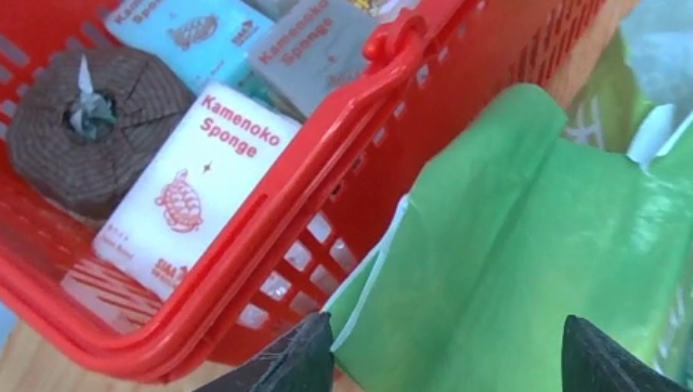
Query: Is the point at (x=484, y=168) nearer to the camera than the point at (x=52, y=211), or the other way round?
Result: the point at (x=484, y=168)
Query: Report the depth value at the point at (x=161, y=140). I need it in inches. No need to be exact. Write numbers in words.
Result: sixteen inches
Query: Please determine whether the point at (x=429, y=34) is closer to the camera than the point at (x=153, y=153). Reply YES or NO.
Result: YES
